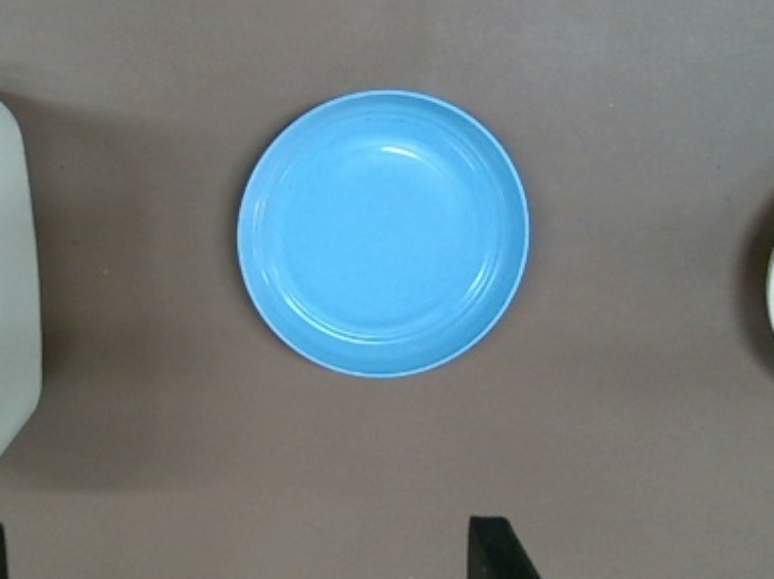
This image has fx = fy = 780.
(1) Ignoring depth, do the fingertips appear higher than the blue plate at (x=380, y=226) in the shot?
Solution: no
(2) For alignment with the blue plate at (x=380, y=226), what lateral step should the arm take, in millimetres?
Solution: 72 mm to the right
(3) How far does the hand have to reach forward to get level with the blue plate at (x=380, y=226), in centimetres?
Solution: 38.5 cm
